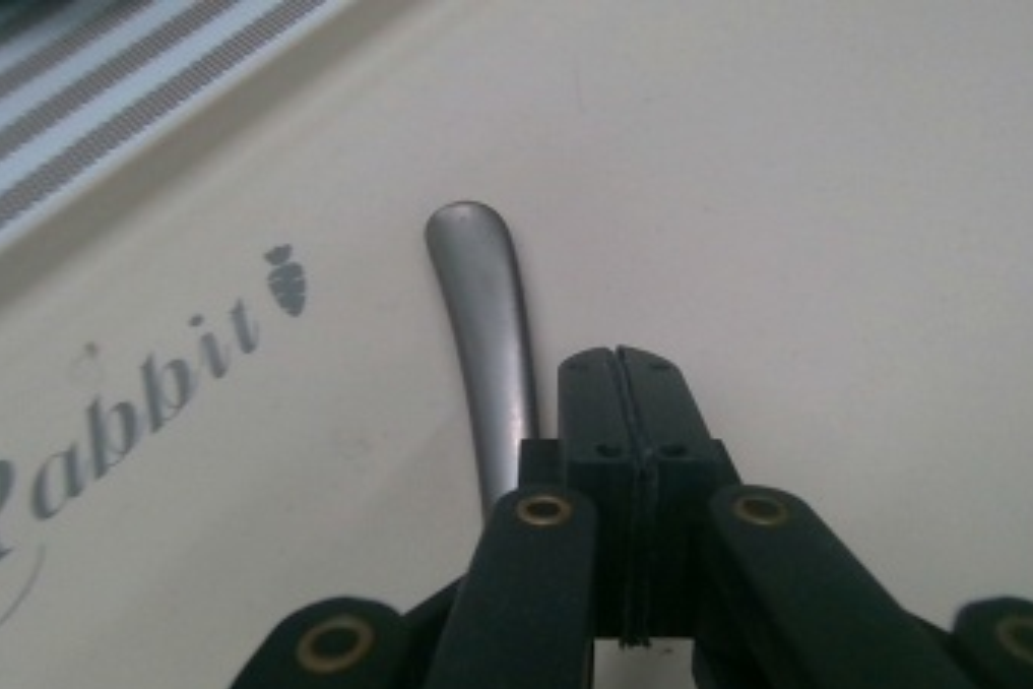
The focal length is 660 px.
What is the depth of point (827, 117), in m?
0.157
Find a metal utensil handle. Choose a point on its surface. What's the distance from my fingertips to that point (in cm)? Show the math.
Where the fingertips would meet: at (603, 408), depth ≈ 11.4 cm
Metal utensil handle: at (467, 233), depth ≈ 14.6 cm
Ahead = object depth − fingertip depth = 14.6 − 11.4 = 3.2 cm
Right of the fingertips ≈ -2.7 cm
Down from the fingertips ≈ -3.6 cm
Total distance = √(ahead² + right² + down²) = √(3.2² + (-2.7)² + (-3.6)²) = 5.5 cm
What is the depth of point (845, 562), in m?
0.063
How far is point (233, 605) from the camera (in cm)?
11.8
